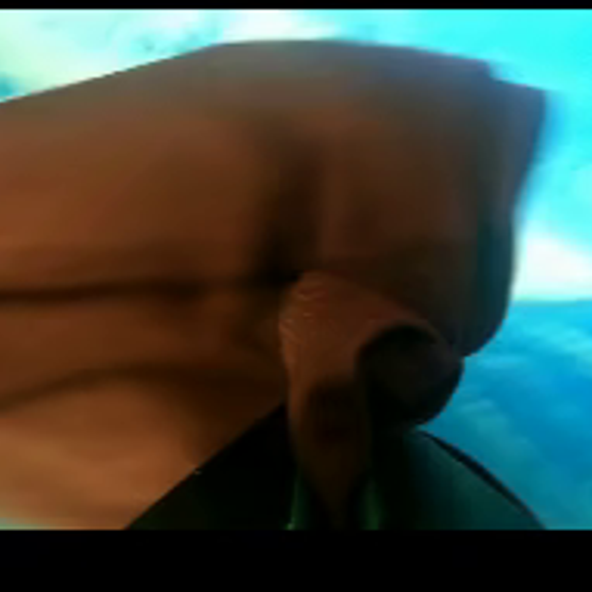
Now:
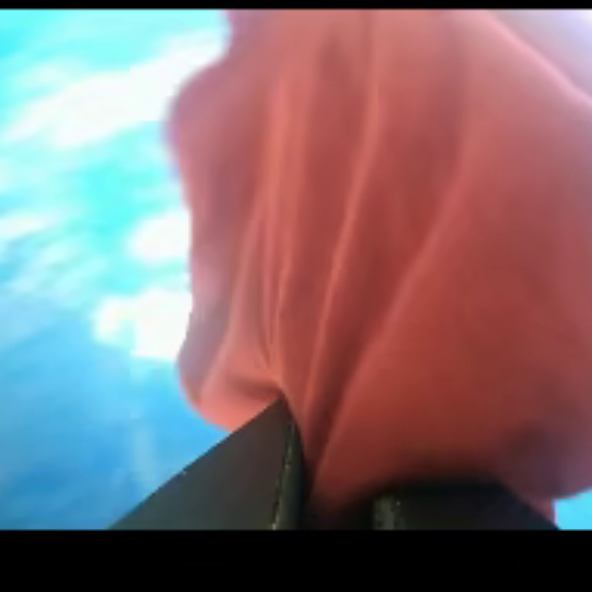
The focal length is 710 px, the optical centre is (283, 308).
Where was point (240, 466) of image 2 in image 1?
on the gripper
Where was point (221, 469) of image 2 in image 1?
on the gripper
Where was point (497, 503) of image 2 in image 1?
on the gripper
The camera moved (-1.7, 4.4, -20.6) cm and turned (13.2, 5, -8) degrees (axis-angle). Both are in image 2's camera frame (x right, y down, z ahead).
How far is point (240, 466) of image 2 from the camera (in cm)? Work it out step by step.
Same point in image 1: it moves with the camera, so can't triangulate
Estimated depth ≈ 12.4 cm
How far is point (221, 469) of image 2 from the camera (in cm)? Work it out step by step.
Same point in image 1: it moves with the camera, so can't triangulate
Estimated depth ≈ 12.2 cm
